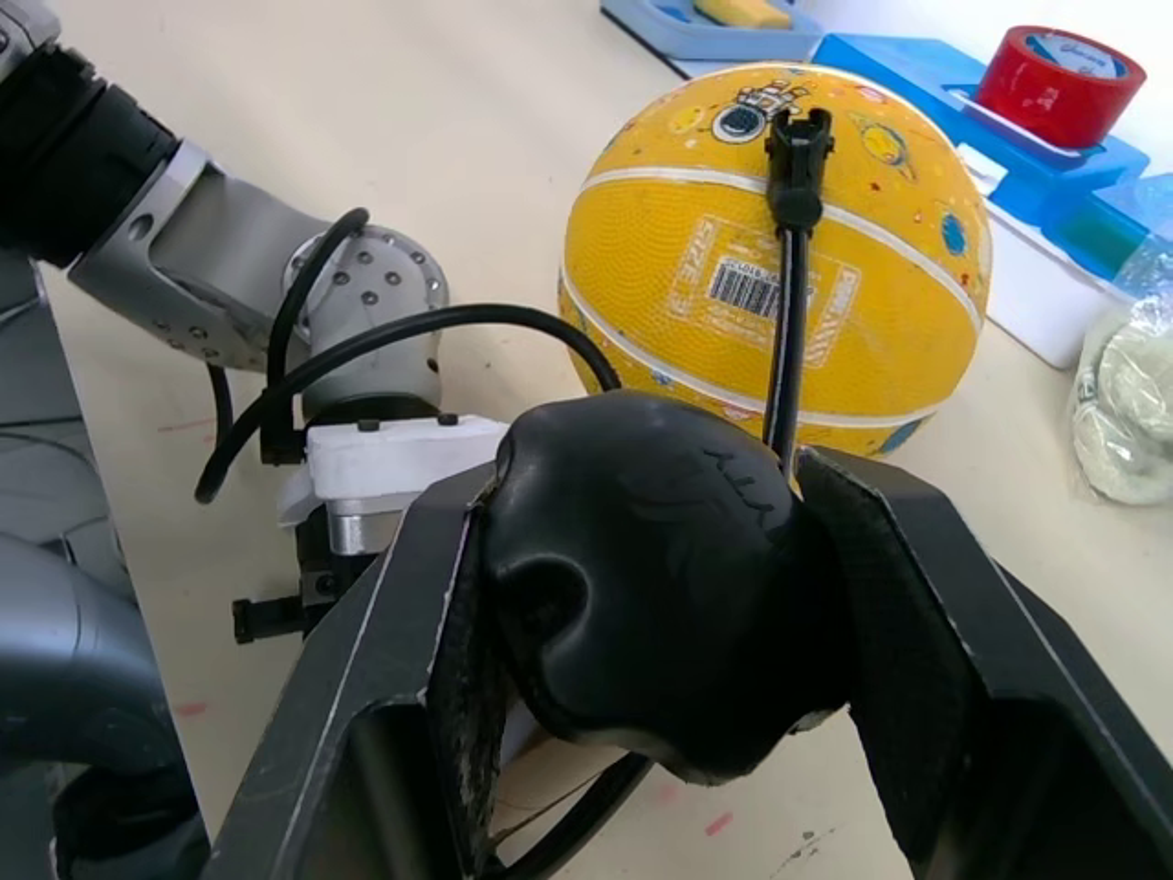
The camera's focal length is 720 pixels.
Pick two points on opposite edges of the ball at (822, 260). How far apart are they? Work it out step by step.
Real size ≈ 14.2 cm
Edges: (589, 174), (981, 320)
Apparent size = √((981 − 589)² + (320 − 174)²) = 418 px
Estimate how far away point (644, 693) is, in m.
0.07
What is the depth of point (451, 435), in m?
0.18
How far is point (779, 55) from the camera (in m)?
0.72
